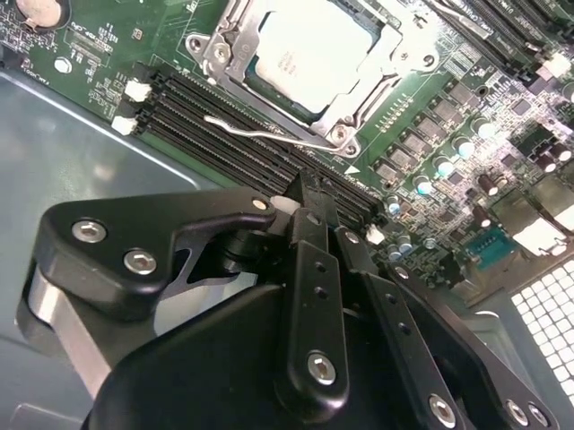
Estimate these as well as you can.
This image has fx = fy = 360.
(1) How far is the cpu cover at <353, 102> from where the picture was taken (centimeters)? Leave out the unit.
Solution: 17.2
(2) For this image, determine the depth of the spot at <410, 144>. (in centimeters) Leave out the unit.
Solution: 18.1
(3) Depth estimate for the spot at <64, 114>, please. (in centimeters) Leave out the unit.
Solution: 18.4
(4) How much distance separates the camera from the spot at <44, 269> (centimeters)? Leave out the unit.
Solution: 6.8
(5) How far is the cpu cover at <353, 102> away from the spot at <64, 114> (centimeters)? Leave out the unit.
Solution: 14.9
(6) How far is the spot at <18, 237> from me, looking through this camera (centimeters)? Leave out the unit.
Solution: 24.9
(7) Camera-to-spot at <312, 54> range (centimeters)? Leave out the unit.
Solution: 15.9
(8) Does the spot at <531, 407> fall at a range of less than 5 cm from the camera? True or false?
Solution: false
